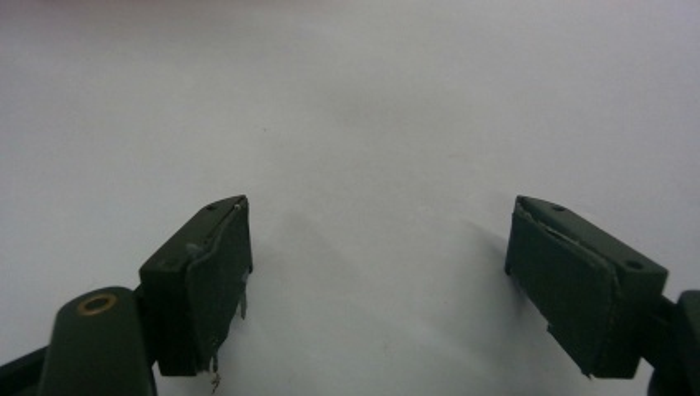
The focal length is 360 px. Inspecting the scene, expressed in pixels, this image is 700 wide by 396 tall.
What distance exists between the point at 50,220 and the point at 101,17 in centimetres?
10.3

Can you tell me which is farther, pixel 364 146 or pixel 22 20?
pixel 22 20

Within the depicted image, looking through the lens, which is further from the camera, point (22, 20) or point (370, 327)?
point (22, 20)

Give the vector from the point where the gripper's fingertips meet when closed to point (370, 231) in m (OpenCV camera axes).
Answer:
(-0.002, 0.004, 0.002)

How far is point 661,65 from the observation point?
0.150m

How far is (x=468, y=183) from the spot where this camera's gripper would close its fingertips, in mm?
35

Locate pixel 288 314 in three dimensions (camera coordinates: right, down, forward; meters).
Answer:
(-0.017, 0.033, 0.102)

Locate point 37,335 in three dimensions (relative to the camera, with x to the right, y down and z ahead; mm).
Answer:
(-86, 38, 98)

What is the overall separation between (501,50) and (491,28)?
0.046 ft

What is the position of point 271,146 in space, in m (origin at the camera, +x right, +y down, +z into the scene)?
(-0.028, -0.019, 0.130)

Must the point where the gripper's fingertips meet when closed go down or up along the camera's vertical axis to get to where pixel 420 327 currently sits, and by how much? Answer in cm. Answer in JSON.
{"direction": "down", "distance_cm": 3.0}

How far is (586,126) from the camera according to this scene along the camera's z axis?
13.4 cm

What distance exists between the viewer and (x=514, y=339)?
100mm

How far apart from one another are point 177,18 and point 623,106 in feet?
0.633

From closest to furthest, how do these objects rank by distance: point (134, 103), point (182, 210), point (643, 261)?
1. point (643, 261)
2. point (182, 210)
3. point (134, 103)

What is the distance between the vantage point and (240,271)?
8.5 cm

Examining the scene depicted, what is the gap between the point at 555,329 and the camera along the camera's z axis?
74 millimetres

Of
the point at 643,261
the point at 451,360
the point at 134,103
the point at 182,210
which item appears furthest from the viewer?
the point at 134,103

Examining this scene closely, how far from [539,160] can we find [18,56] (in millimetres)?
212

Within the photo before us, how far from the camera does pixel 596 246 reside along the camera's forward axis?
6.5 cm

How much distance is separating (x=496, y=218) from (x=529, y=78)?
6.8 cm

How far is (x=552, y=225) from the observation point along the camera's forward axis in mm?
77

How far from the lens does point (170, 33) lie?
15.9cm

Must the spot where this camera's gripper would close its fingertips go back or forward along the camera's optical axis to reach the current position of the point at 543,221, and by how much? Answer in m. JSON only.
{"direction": "back", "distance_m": 0.033}

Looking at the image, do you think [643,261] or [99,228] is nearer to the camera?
[643,261]

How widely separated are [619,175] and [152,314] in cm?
14.5

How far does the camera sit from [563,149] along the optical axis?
12.9 centimetres
